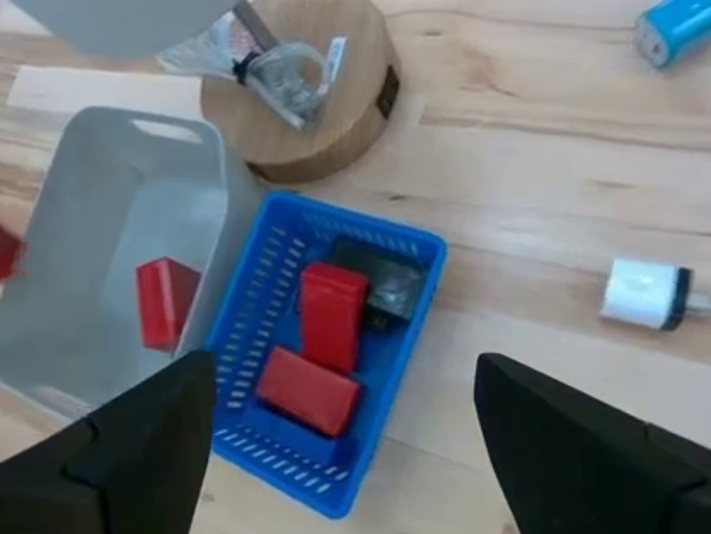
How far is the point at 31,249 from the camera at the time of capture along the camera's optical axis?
1.181 ft

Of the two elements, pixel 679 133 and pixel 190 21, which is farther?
pixel 679 133

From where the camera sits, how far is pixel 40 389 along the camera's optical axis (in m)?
0.343

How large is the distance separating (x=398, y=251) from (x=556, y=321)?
0.314ft

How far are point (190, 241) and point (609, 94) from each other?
0.955ft

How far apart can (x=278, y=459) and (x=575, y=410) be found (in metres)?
0.251

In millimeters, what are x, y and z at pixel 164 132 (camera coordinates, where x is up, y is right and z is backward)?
(93, -133, -372)

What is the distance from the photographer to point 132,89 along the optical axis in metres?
0.469

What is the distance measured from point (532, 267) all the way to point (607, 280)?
0.039 meters

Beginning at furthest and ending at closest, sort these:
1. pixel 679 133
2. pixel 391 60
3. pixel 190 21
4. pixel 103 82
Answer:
pixel 103 82 > pixel 391 60 > pixel 679 133 > pixel 190 21

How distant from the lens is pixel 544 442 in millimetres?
84

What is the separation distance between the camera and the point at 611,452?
70 mm

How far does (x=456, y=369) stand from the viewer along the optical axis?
330 millimetres

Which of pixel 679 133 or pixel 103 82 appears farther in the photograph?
pixel 103 82

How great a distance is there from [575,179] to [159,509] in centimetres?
31.6

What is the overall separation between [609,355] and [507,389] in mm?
241

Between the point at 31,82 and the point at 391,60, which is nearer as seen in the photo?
the point at 391,60

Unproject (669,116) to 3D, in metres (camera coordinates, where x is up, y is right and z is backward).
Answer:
(0.084, 0.174, -0.330)

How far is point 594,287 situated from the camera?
1.047ft

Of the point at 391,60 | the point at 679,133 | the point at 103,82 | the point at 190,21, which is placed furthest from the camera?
the point at 103,82

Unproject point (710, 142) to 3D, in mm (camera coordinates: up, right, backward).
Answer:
(67, 189, -319)

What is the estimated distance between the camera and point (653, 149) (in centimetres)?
32.8

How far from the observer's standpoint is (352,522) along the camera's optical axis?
0.325 metres
